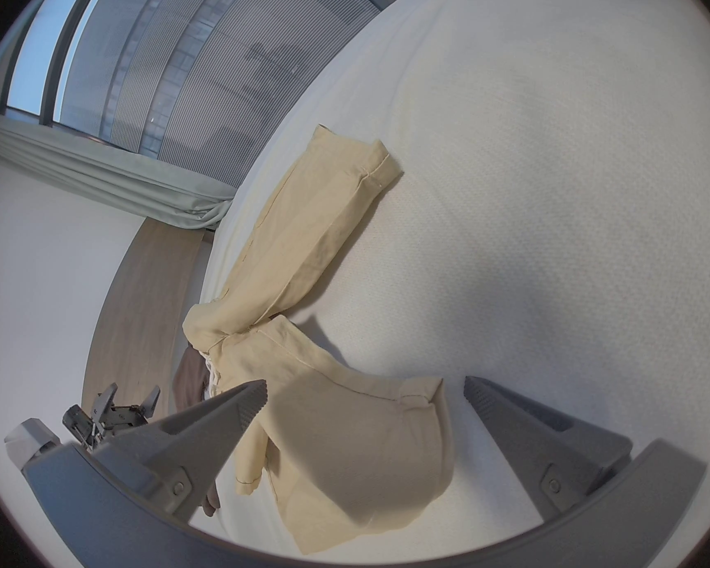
Query: Report the depth difference of the spot at column 238, row 237 with respect to the spot at column 507, row 252.
A. 414 millimeters
B. 685 millimeters
C. 250 millimeters
D. 1135 millimeters
Result: A
Query: Is the gap between the camera and the spot at column 267, row 243 smaller than 400 millimeters?
A. Yes
B. No
Result: A
Query: Determine the distance from the spot at column 383, row 248 to the spot at column 507, row 252.
A. 235 millimeters
B. 122 millimeters
C. 64 millimeters
Result: C
Query: What depth does the camera see the spot at column 235, row 128 at?
A. 1489 millimeters
B. 915 millimeters
Result: B
Query: Does the camera see the spot at column 169, row 260 at a greater distance than the spot at column 380, row 146?
A. No
B. Yes
Result: B
Query: depth from camera for the spot at column 383, row 248
A. 247 millimeters
B. 54 millimeters
C. 115 millimeters
Result: C
Query: In three-dimensional space, how far apart are the spot at column 380, row 146 and the spot at column 267, row 243?
A. 1532 millimeters
B. 410 millimeters
C. 212 millimeters
D. 793 millimeters
Result: C
